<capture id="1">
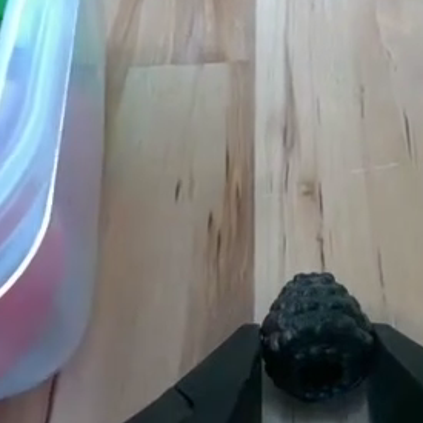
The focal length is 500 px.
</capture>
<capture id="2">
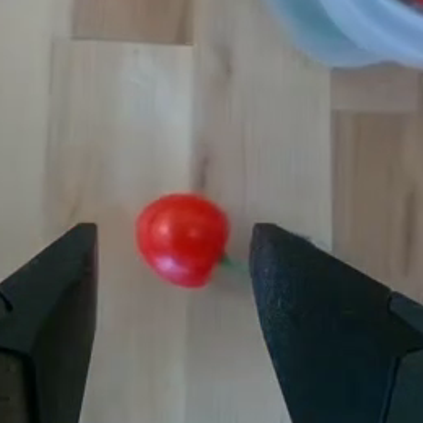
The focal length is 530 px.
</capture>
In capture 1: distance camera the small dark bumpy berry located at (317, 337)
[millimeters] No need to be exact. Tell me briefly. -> 93 mm.
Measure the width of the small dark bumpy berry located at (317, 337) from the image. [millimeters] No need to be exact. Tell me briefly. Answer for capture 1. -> 24 mm
